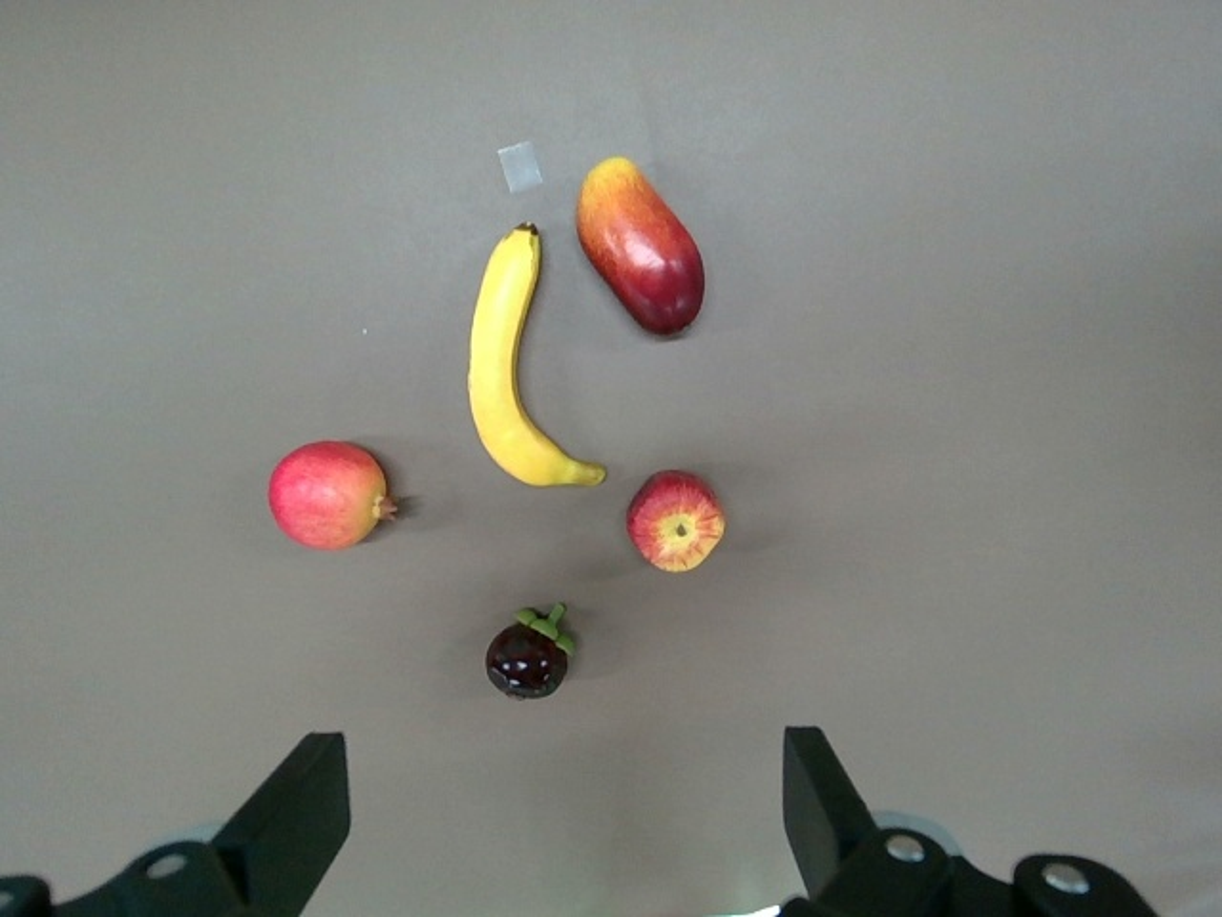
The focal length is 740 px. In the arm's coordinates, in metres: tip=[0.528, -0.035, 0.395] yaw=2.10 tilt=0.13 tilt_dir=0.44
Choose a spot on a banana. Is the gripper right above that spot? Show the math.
Banana: pixel (520, 447)
Where the gripper would land: (609, 432)
Offset right in the picture ≈ -0.062 m
Offset up in the picture ≈ -0.005 m
Picture right, in the arm's axes = (cos(yaw), sin(yaw)) = (cos(2.10), sin(2.10)) = (-0.505, 0.863)
Picture up, in the arm's axes = (-sin(yaw), cos(yaw)) = (-0.863, -0.505)
Move = offset right × picture right + offset up × picture up = -0.062 × (-0.505, 0.863) + (-0.005) × (-0.863, -0.505) = (0.036, -0.051) m
New position = tip + move = (0.528, -0.035) + (0.036, -0.051) = (0.564, -0.086) m
Distance to move = √(0.036² + (-0.051)²) = 0.062 m
Lined up (within 0.02 m)? 0.062 ≥ 0.02, so no
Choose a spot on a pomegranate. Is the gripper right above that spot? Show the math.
Pomegranate: pixel (329, 497)
Where the gripper would land: (609, 432)
Offset right in the picture ≈ -0.188 m
Offset up in the picture ≈ -0.030 m
Picture right, in the arm's axes = (cos(yaw), sin(yaw)) = (cos(2.10), sin(2.10)) = (-0.505, 0.863)
Picture up, in the arm's axes = (-sin(yaw), cos(yaw)) = (-0.863, -0.505)
Move = offset right × picture right + offset up × picture up = -0.188 × (-0.505, 0.863) + (-0.030) × (-0.863, -0.505) = (0.121, -0.147) m
New position = tip + move = (0.528, -0.035) + (0.121, -0.147) = (0.649, -0.182) m
Distance to move = √(0.121² + (-0.147)²) = 0.190 m
Lined up (within 0.02 m)? 0.190 ≥ 0.02, so no
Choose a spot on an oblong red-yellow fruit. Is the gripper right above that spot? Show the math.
Oblong red-yellow fruit: pixel (634, 239)
Where the gripper would land: (609, 432)
Offset right in the picture ≈ 0.021 m
Offset up in the picture ≈ 0.135 m
Picture right, in the arm's axes = (cos(yaw), sin(yaw)) = (cos(2.10), sin(2.10)) = (-0.505, 0.863)
Picture up, in the arm's axes = (-sin(yaw), cos(yaw)) = (-0.863, -0.505)
Move = offset right × picture right + offset up × picture up = 0.021 × (-0.505, 0.863) + 0.135 × (-0.863, -0.505) = (-0.127, -0.050) m
New position = tip + move = (0.528, -0.035) + (-0.127, -0.050) = (0.401, -0.085) m
Distance to move = √((-0.127)² + (-0.050)²) = 0.136 m
Lined up (within 0.02 m)? 0.136 ≥ 0.02, so no
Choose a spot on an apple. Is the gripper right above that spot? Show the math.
Apple: pixel (676, 520)
Where the gripper would land: (609, 432)
Offset right in the picture ≈ 0.048 m
Offset up in the picture ≈ -0.051 m
Picture right, in the arm's axes = (cos(yaw), sin(yaw)) = (cos(2.10), sin(2.10)) = (-0.505, 0.863)
Picture up, in the arm's axes = (-sin(yaw), cos(yaw)) = (-0.863, -0.505)
Move = offset right × picture right + offset up × picture up = 0.048 × (-0.505, 0.863) + (-0.051) × (-0.863, -0.505) = (0.020, 0.067) m
New position = tip + move = (0.528, -0.035) + (0.020, 0.067) = (0.548, 0.032) m
Distance to move = √(0.020² + 0.067²) = 0.070 m
Lined up (within 0.02 m)? 0.070 ≥ 0.02, so no
